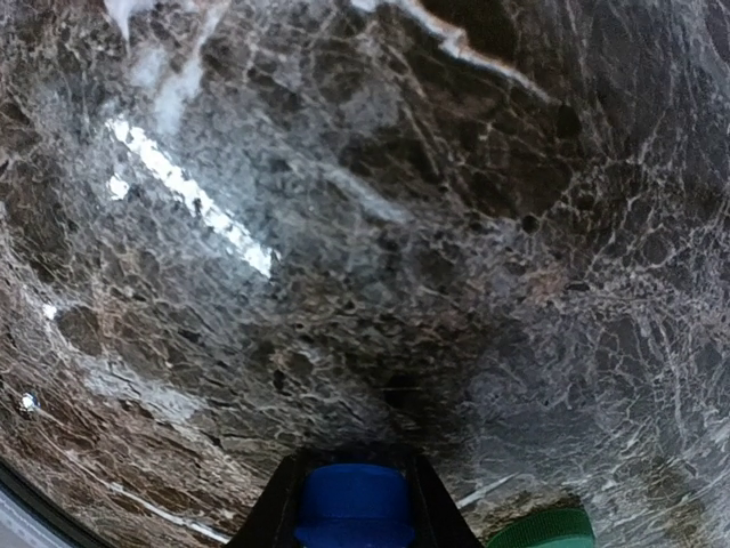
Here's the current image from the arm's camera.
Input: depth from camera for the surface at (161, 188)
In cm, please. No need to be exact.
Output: 7
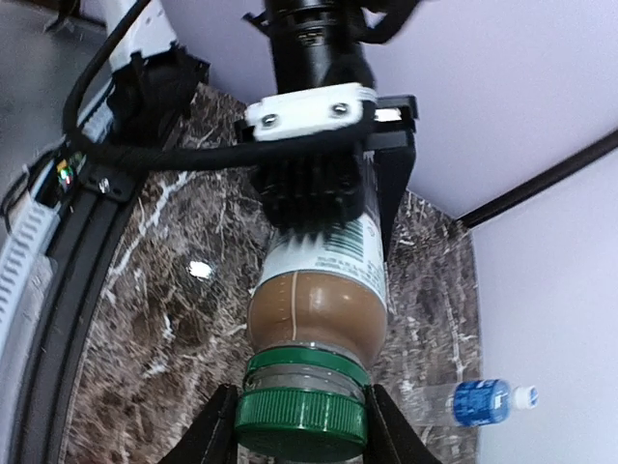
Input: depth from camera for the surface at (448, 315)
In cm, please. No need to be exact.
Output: 59
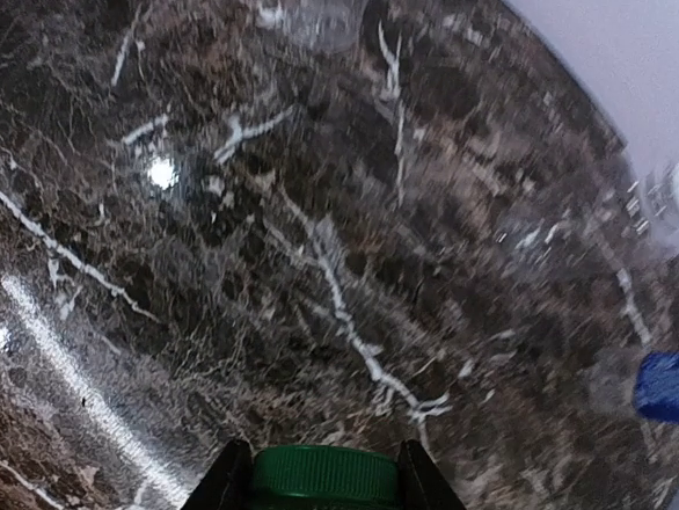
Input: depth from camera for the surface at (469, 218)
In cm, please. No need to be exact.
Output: 30
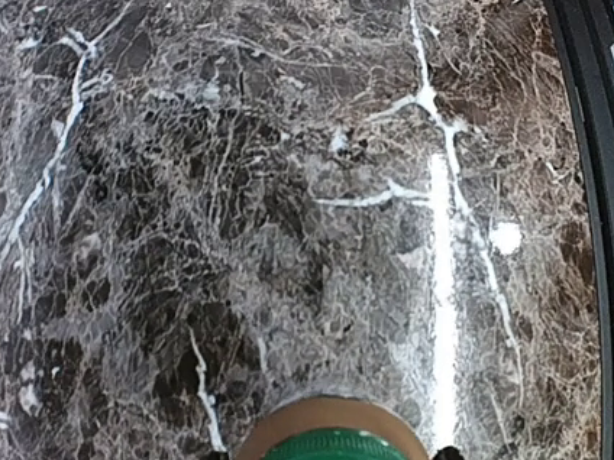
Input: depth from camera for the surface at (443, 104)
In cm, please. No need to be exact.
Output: 30
